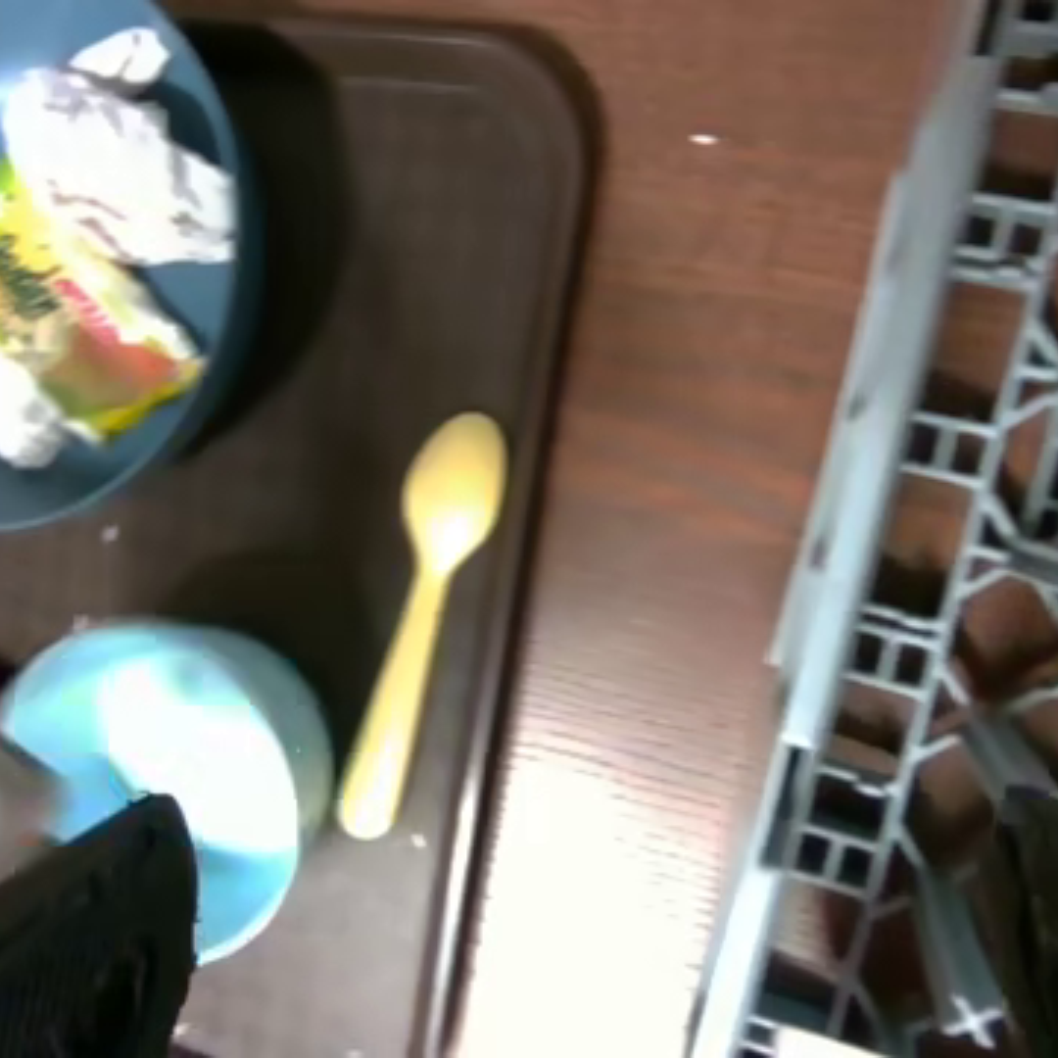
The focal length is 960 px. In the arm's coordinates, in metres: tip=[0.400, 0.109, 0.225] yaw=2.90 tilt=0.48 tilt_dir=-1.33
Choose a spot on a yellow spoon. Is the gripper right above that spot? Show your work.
Yellow spoon: at (427, 601)
Spot straight below the gripper: (736, 622)
Gap right in the picture ≈ -0.108 m
Gap up in the picture ≈ 0.005 m
Picture right, in the arm's axes = (cos(yaw), sin(yaw)) = (cos(2.90), sin(2.90)) = (-0.971, 0.239)
Picture up, in the arm's axes = (-sin(yaw), cos(yaw)) = (-0.239, -0.971)
Move = gap right × picture right + gap up × picture up = -0.108 × (-0.971, 0.239) + 0.005 × (-0.239, -0.971) = (0.104, -0.031) m
New position = tip + move = (0.400, 0.109) + (0.104, -0.031) = (0.504, 0.078) m
Length of the move = √(0.104² + (-0.031)²) = 0.109 m
Lined up (within 0.02 m)? 0.109 ≥ 0.02, so no
